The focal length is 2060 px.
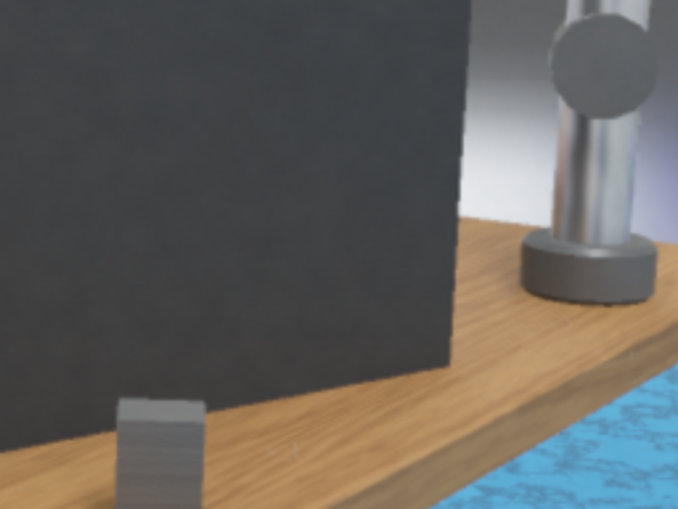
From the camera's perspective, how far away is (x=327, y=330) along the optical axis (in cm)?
101.9

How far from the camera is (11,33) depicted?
85.7 centimetres

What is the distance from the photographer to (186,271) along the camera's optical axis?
0.948 m

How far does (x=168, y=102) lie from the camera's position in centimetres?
92.3

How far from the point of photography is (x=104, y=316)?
91.8cm

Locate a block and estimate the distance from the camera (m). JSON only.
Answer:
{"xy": [160, 462], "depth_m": 0.801}

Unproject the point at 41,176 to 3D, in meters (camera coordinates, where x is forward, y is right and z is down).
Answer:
(0.880, -0.128, -0.034)

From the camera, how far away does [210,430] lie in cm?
94.4

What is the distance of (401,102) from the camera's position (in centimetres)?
102.8

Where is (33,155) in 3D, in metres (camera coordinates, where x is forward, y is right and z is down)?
(0.875, -0.131, -0.042)

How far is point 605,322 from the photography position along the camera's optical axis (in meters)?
1.212
